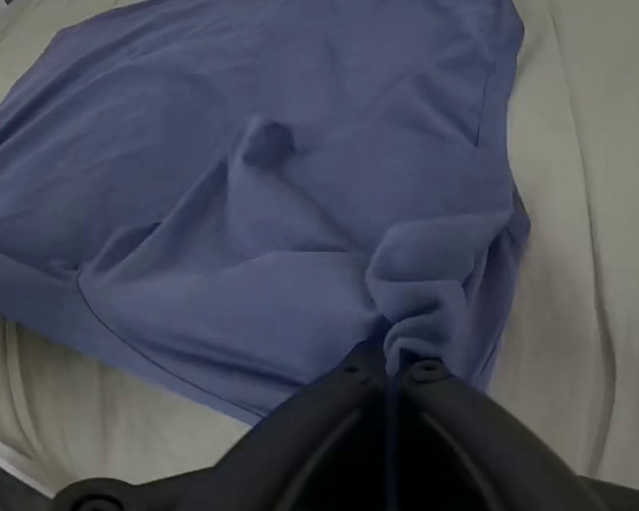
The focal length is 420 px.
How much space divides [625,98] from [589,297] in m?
0.15

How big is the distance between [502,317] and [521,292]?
0.062ft

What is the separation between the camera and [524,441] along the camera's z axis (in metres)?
0.07

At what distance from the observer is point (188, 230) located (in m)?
0.23

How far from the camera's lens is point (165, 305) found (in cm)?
20.1

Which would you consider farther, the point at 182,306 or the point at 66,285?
the point at 66,285

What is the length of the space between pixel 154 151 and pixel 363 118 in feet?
0.49

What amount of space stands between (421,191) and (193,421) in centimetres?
16.6

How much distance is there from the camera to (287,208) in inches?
8.29

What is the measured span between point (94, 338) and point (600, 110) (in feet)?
1.11

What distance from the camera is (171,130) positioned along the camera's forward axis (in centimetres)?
28.5

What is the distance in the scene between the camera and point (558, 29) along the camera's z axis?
0.26m

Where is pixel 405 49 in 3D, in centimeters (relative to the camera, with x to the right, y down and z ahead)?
(5.9, -14.6, 26.8)

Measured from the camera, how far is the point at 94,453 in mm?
212

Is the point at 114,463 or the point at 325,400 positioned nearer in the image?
the point at 325,400

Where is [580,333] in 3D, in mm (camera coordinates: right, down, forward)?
(116, 41, 166)

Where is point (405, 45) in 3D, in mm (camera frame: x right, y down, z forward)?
(59, -151, 270)

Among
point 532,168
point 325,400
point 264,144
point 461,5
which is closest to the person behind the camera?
point 325,400

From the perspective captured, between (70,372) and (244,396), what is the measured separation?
0.14 m

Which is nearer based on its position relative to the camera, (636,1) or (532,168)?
(532,168)

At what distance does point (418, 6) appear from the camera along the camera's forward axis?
290 mm

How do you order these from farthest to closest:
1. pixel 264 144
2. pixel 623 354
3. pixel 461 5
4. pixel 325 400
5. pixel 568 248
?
pixel 461 5 → pixel 264 144 → pixel 568 248 → pixel 623 354 → pixel 325 400

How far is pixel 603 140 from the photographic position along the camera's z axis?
0.21 meters
